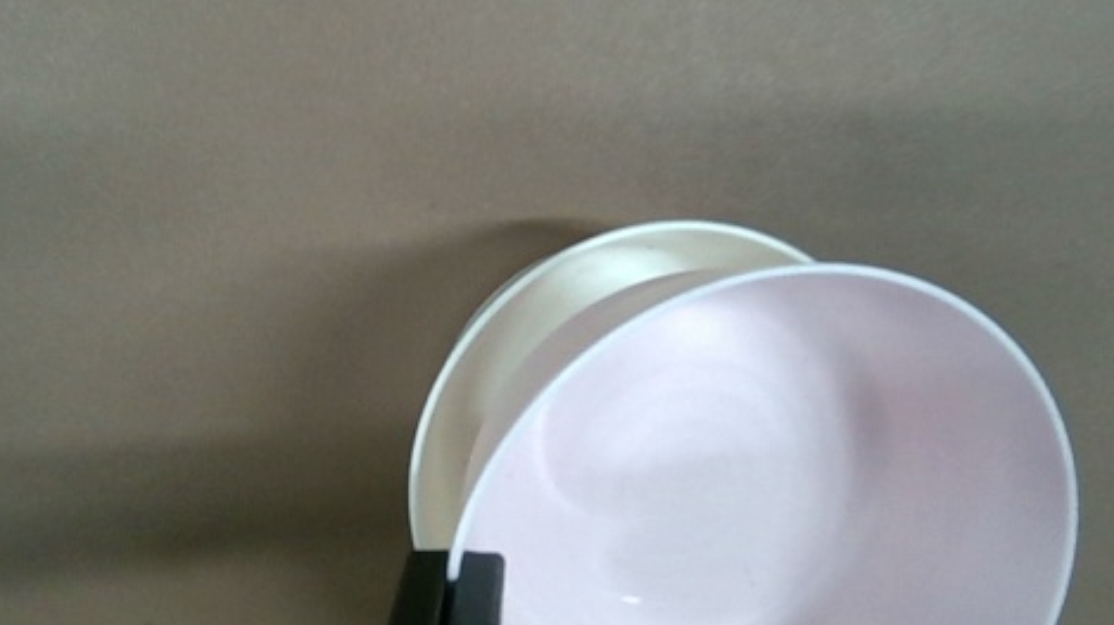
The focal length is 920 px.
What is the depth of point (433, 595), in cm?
14.6
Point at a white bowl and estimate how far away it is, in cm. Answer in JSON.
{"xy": [785, 500], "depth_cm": 19.2}
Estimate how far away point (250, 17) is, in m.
0.21
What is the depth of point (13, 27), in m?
0.20
